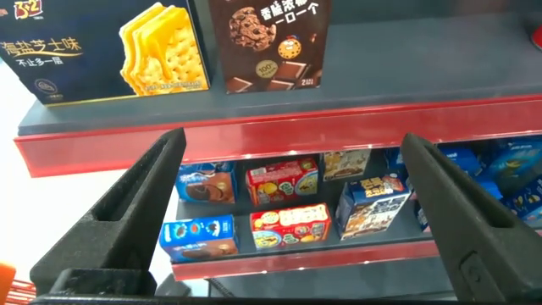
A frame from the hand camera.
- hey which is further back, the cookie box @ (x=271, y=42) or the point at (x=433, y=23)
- the point at (x=433, y=23)
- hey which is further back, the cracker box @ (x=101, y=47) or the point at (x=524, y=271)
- the cracker box @ (x=101, y=47)
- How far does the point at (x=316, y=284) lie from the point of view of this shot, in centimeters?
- 85.0 centimeters
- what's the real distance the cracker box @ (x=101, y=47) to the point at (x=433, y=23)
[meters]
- 0.368 meters
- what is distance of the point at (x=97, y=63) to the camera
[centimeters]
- 24.3 centimeters
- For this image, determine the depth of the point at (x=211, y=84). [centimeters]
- 28.5 centimeters
